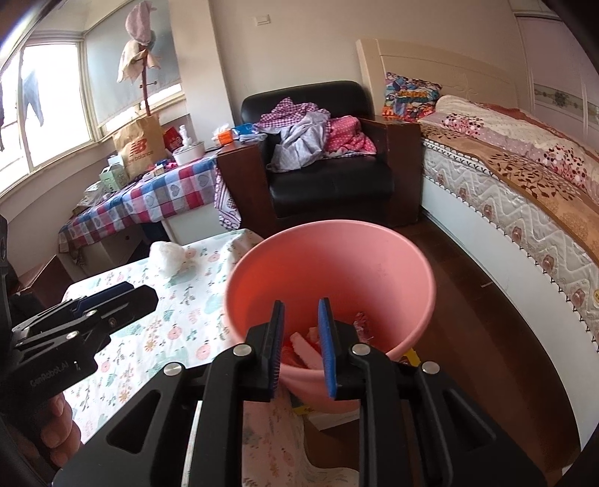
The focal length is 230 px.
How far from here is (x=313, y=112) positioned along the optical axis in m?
1.09

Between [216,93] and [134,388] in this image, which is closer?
[134,388]

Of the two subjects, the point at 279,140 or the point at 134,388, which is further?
the point at 279,140

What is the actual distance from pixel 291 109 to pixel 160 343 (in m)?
1.34

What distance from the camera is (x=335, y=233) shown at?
0.32 metres

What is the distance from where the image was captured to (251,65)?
3.857 ft

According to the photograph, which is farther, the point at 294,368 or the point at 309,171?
the point at 309,171

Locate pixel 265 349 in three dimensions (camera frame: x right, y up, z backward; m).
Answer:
(-0.014, -0.040, -0.083)

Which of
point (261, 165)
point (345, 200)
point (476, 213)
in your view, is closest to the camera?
point (476, 213)

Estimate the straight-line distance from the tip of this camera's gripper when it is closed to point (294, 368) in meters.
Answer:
0.06

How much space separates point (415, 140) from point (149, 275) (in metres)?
1.10

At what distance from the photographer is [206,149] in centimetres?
132.0

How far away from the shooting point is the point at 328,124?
40.26 inches

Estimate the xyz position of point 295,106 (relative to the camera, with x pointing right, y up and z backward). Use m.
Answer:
(-0.028, 0.832, -1.191)

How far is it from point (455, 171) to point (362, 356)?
966 millimetres

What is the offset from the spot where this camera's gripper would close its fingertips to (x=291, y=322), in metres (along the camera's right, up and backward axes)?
(-0.015, -0.081, -0.216)

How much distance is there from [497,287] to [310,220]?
90.0cm

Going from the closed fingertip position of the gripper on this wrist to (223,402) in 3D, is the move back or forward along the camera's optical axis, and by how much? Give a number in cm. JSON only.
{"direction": "back", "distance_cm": 7.7}

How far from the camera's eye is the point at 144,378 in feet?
0.64

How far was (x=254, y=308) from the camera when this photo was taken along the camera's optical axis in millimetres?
277

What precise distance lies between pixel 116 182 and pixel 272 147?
1010 millimetres

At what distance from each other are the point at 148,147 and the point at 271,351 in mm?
1525

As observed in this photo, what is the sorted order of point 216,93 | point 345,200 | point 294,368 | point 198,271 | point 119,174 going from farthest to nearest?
point 216,93, point 119,174, point 345,200, point 198,271, point 294,368

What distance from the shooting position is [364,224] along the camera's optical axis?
0.30m

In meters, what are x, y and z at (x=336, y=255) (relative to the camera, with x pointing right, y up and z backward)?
(0.051, -0.012, -0.333)

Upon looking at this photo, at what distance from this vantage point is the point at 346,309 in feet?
1.23

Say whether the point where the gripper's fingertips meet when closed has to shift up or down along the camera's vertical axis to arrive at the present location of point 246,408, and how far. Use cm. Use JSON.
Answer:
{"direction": "down", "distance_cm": 11.0}
